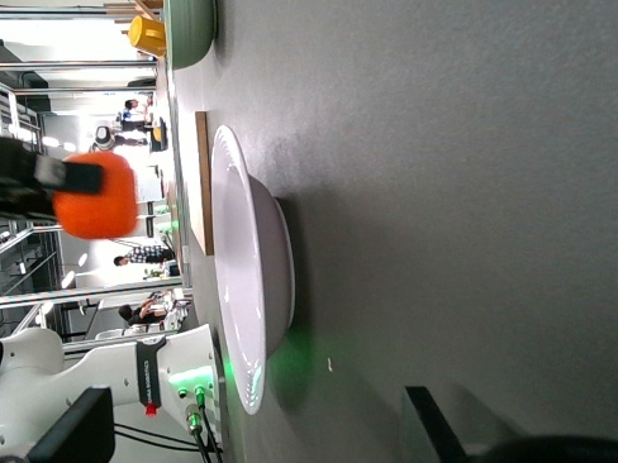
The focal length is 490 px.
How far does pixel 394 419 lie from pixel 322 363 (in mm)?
93

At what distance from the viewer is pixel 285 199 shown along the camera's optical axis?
346 mm

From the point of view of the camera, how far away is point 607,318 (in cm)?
10.9

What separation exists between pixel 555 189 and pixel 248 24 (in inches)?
13.92

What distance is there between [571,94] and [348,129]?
0.125 m

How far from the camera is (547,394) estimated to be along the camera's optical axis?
127 millimetres

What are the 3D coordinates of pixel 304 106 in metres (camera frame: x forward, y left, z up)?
(0.287, 0.003, 0.073)

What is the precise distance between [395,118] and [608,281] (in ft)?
0.331

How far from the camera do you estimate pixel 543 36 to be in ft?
0.387

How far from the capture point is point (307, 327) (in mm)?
323

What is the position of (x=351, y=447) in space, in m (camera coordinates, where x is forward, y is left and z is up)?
(0.265, -0.022, -0.116)

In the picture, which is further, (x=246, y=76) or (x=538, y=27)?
(x=246, y=76)

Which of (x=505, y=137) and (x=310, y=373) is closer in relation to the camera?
(x=505, y=137)

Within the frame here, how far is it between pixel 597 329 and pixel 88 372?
884 mm

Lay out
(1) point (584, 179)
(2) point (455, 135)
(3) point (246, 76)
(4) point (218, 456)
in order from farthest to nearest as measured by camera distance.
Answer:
(4) point (218, 456) > (3) point (246, 76) > (2) point (455, 135) > (1) point (584, 179)

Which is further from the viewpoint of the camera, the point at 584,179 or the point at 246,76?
the point at 246,76

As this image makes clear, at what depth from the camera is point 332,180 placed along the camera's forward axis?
255 mm

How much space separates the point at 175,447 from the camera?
958 mm

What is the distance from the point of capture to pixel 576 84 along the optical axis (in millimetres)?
111

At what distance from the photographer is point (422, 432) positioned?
124 mm

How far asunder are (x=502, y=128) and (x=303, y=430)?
0.289m

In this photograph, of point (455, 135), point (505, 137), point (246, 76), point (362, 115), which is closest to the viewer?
point (505, 137)

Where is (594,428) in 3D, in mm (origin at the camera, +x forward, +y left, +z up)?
(114, -64, -45)
